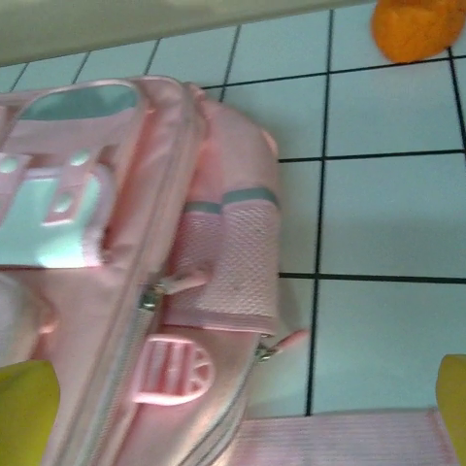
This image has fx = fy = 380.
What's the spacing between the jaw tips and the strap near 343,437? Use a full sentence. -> The strap near 343,437 is located 14.5 cm from the end effector's fingertips.
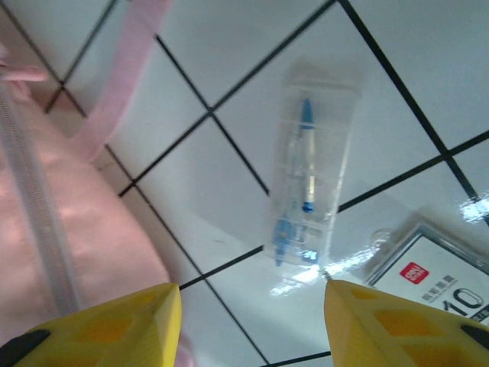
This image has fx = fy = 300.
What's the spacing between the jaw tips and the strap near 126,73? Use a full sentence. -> The strap near 126,73 is located 19.4 cm from the end effector's fingertips.
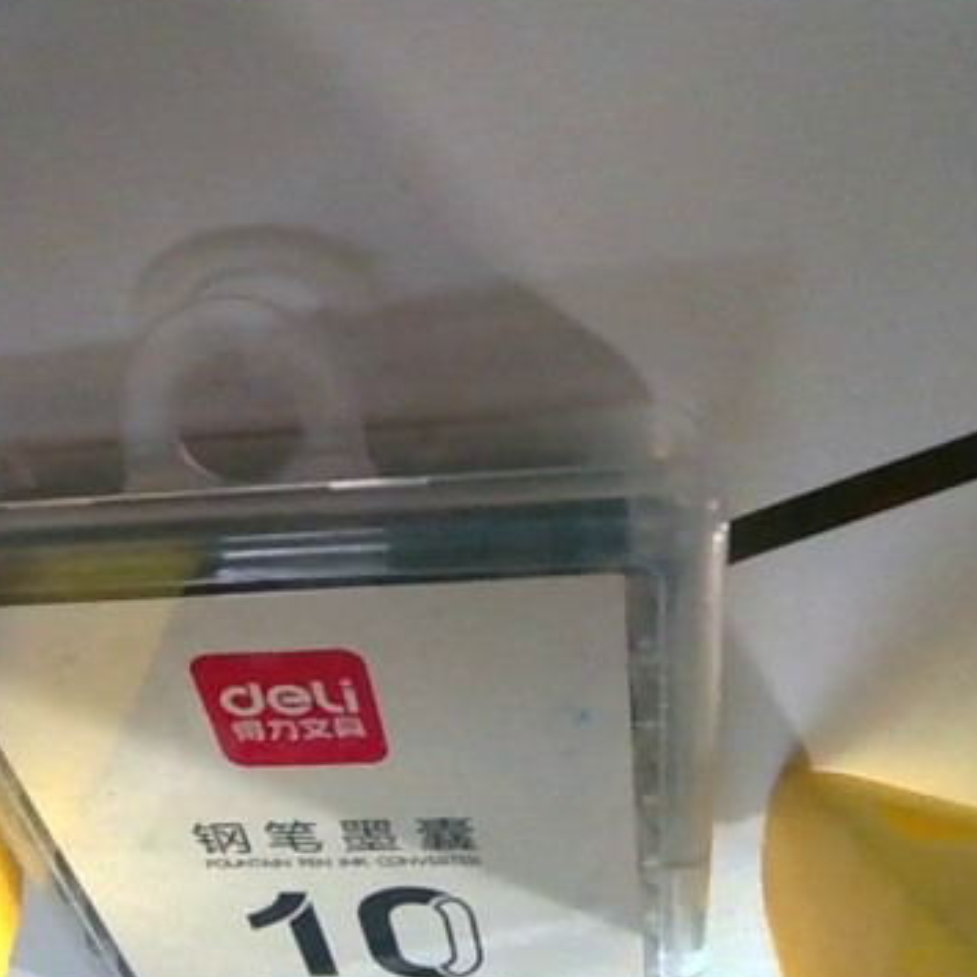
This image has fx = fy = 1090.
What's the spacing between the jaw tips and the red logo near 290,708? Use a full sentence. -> The red logo near 290,708 is located 2.6 cm from the end effector's fingertips.
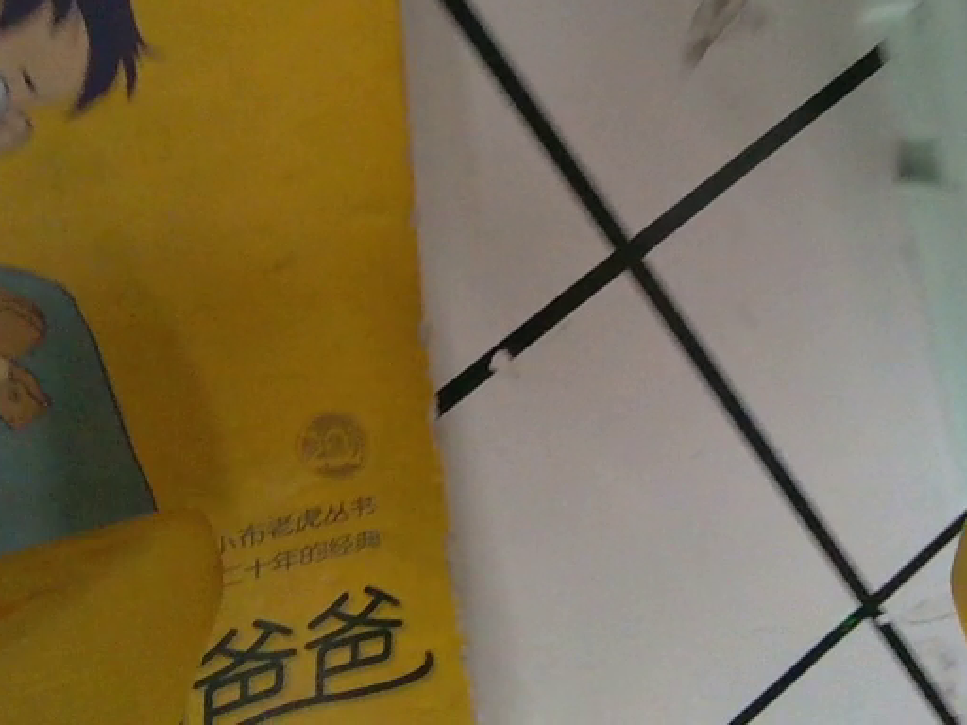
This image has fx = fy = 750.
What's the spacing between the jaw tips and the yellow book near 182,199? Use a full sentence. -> The yellow book near 182,199 is located 7.1 cm from the end effector's fingertips.
